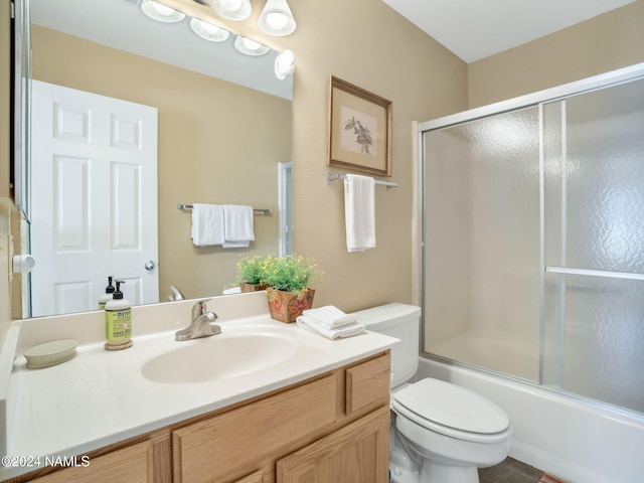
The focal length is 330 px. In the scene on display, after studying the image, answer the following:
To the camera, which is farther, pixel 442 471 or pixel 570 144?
pixel 570 144

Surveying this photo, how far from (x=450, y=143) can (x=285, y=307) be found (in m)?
1.57

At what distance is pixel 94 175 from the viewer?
0.98 metres

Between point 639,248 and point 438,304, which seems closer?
point 639,248

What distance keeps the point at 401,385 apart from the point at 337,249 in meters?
0.76

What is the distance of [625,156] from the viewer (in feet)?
5.43

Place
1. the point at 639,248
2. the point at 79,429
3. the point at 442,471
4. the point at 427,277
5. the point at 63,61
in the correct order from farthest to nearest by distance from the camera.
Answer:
the point at 427,277
the point at 639,248
the point at 442,471
the point at 63,61
the point at 79,429

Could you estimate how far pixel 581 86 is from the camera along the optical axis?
1.52 m

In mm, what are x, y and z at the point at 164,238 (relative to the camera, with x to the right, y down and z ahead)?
(-542, -9, 1125)

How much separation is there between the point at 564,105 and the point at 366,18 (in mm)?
1103

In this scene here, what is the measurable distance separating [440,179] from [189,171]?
158cm

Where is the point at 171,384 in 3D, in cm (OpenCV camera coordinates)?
(-33, 31, 71)

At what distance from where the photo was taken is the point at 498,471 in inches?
62.2

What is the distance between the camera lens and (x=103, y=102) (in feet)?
3.29

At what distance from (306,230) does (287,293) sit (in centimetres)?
38

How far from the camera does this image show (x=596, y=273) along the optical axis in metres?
1.53

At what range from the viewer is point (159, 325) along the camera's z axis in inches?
42.6

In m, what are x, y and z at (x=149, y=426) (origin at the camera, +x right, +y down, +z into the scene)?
(-0.30, 0.32, 0.57)

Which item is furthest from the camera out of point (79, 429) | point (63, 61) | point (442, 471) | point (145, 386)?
point (442, 471)

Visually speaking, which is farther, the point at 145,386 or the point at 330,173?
the point at 330,173

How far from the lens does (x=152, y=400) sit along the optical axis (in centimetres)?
64

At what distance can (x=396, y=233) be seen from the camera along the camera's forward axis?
1.97m

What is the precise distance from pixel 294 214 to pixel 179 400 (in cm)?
92
